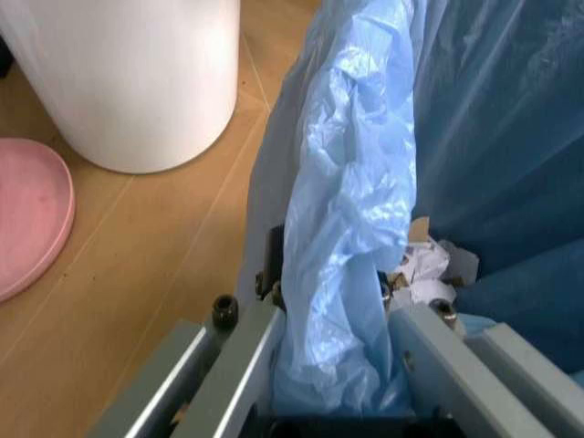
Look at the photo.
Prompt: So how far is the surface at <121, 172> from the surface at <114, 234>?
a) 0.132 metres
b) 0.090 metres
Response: b

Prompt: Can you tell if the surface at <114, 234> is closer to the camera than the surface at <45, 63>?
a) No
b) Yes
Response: a

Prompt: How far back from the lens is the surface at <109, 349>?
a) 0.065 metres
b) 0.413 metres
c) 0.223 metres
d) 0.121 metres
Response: b

